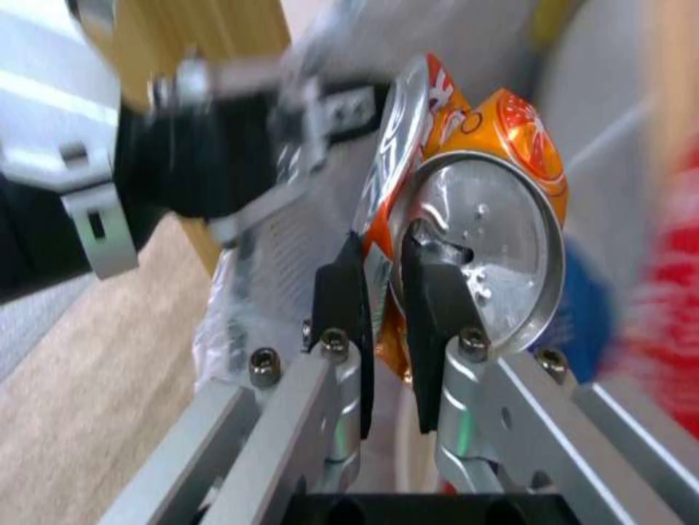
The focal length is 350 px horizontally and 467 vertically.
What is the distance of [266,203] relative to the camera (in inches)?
4.82

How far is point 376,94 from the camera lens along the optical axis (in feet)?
0.452
